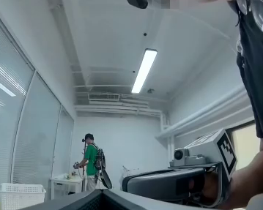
> Tell me the distance from the viewpoint to the white slatted basket @ 21,197. (Unit: meters)
0.33
> How much further from the camera does pixel 92,181 appear to be than pixel 19,115? (Unit: meters)
0.90
> Depth estimate for pixel 61,192, please. (Unit: meters)
1.57
> Along the viewing direction, how far away is the green shirt @ 89,159? (Unit: meters)
1.96
> How far off is pixel 59,168 from whoever took this picture? (Unit: meters)
1.79
> What depth does the camera see pixel 49,133 at? (Unit: meters)
1.57
